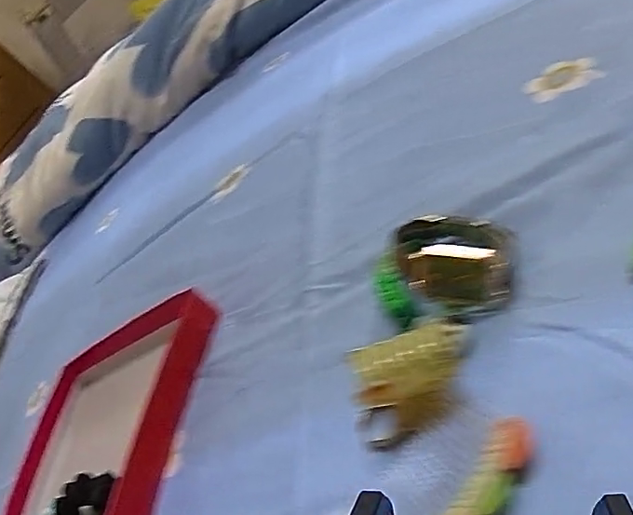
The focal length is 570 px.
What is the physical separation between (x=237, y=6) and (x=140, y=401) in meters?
0.69

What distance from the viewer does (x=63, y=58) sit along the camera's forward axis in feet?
5.74

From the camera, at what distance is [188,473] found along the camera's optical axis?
0.30 m

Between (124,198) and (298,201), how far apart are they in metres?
0.51

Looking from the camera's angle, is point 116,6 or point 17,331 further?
point 116,6

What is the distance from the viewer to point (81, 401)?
48.2 centimetres

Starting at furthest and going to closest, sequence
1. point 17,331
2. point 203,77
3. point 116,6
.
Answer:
point 116,6
point 203,77
point 17,331

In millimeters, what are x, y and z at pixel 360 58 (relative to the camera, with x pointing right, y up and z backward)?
(35, 207, -573)

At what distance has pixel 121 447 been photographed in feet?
1.24

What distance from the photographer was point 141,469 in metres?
0.30

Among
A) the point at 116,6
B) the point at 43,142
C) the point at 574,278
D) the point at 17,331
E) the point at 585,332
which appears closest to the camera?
the point at 585,332

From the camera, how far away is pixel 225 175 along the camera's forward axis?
583 millimetres

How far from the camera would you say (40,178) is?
101.7 cm

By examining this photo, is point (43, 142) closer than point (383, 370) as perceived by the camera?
No

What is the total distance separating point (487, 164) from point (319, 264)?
0.378 feet

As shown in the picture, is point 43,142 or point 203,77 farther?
point 43,142

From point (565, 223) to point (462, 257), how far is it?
56 millimetres

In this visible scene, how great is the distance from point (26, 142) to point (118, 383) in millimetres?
905

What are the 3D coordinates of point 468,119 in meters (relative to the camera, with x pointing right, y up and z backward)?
(0.094, 0.091, -0.356)

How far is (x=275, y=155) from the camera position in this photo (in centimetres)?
52.7

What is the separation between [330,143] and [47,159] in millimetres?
792

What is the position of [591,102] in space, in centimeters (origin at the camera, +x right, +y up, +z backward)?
(14.8, 9.3, -29.0)

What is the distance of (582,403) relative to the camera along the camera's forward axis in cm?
17.2
